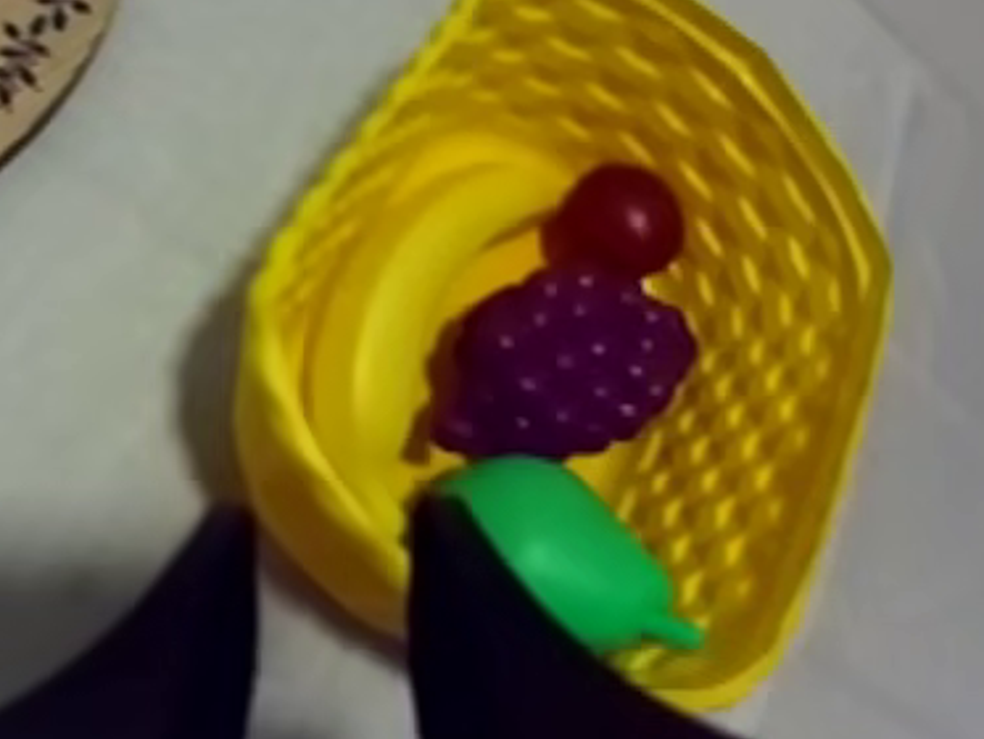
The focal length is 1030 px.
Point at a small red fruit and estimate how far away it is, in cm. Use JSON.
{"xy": [613, 217], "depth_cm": 36.8}
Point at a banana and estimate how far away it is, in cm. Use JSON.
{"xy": [415, 299], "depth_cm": 35.2}
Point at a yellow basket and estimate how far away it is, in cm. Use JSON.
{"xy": [703, 122], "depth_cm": 35.9}
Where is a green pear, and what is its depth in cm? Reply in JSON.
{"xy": [568, 550], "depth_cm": 29.1}
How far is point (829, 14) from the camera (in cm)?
52.8
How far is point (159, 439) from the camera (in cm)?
31.6
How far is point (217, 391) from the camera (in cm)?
32.9
